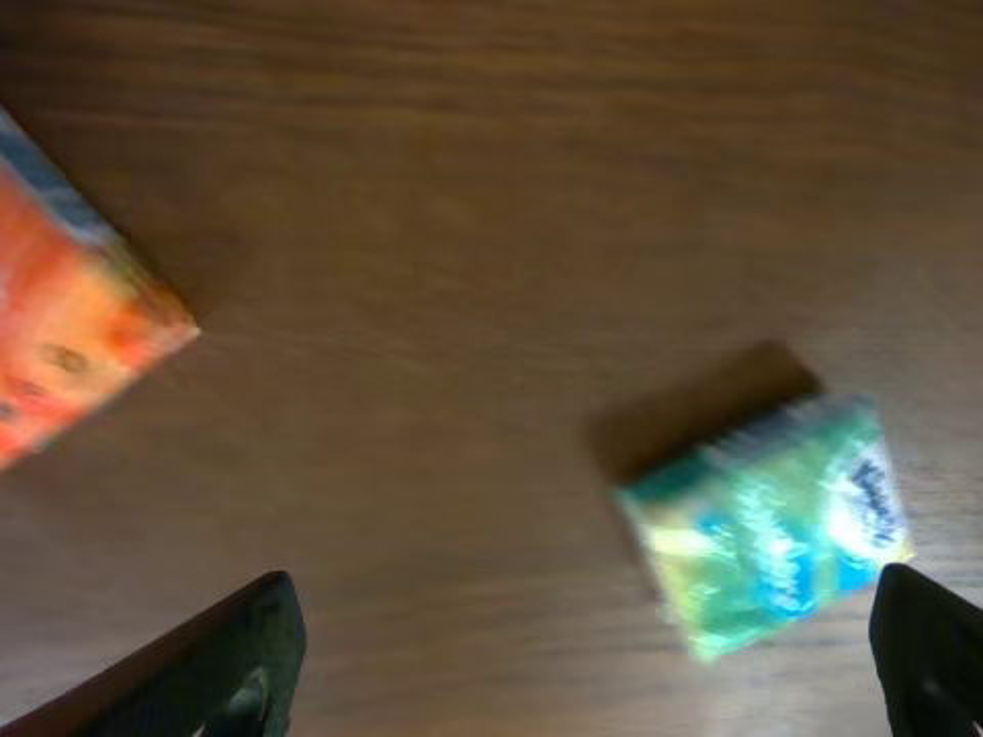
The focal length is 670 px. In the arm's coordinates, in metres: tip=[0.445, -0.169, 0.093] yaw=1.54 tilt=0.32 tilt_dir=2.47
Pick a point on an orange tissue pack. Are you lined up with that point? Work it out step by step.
Orange tissue pack: at (60, 320)
Going straight down, the gripper lands at: (522, 417)
Offset right in the image ≈ -0.100 m
Offset up in the image ≈ 0.034 m
Image right, in the arm's axes = (cos(yaw), sin(yaw)) = (cos(1.54), sin(1.54)) = (0.031, 1.000)
Image up, in the arm's axes = (-sin(yaw), cos(yaw)) = (-1.000, 0.031)
Move = offset right × image right + offset up × image up = -0.100 × (0.031, 1.000) + 0.034 × (-1.000, 0.031) = (-0.037, -0.099) m
Target = tip + move = (0.445, -0.169) + (-0.037, -0.099) = (0.408, -0.268) m
Length of the move = √((-0.037)² + (-0.099)²) = 0.106 m
Lined up (within 0.02 m)? 0.106 ≥ 0.02, so no
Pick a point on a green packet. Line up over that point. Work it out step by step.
Green packet: at (768, 525)
Going straight down, the gripper lands at: (522, 417)
Offset right in the image ≈ 0.065 m
Offset up in the image ≈ -0.026 m
Image right, in the arm's axes = (cos(yaw), sin(yaw)) = (cos(1.54), sin(1.54)) = (0.031, 1.000)
Image up, in the arm's axes = (-sin(yaw), cos(yaw)) = (-1.000, 0.031)
Move = offset right × image right + offset up × image up = 0.065 × (0.031, 1.000) + (-0.026) × (-1.000, 0.031) = (0.028, 0.064) m
Target = tip + move = (0.445, -0.169) + (0.028, 0.064) = (0.473, -0.105) m
Length of the move = √(0.028² + 0.064²) = 0.070 m
Lined up already (within 0.02 m)? 0.070 ≥ 0.02, so no
